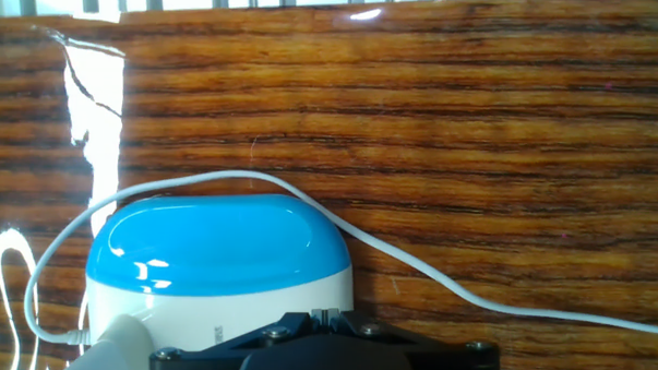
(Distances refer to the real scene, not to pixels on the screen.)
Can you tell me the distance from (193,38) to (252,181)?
9.0 cm

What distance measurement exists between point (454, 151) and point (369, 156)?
49 millimetres

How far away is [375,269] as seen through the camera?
29.5 cm

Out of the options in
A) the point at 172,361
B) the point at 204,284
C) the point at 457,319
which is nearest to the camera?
the point at 172,361

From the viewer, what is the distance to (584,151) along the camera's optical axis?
27.5 centimetres

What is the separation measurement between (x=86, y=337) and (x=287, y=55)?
0.211 meters

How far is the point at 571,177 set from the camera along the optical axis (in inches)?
10.89

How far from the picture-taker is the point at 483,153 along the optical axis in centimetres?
28.1

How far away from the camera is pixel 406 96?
0.281 metres

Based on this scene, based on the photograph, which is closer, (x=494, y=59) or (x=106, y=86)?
(x=494, y=59)

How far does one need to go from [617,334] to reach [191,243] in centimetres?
24.9

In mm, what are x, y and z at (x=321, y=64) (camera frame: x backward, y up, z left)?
(-283, 69, 4)

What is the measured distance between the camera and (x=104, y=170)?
0.996 feet

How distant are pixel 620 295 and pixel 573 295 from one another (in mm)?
26

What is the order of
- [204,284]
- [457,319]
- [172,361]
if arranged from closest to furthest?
[172,361], [204,284], [457,319]

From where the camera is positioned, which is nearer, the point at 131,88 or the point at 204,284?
the point at 204,284

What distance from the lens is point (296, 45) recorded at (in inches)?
11.15

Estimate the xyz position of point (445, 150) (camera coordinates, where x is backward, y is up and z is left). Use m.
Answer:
(-0.282, 0.020, -0.067)

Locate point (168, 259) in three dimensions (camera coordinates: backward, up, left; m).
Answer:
(-0.273, -0.041, 0.088)

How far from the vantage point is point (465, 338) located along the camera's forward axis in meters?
0.295

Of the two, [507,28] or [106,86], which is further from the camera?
[106,86]

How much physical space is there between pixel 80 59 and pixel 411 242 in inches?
8.88

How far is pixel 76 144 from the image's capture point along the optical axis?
11.94 inches
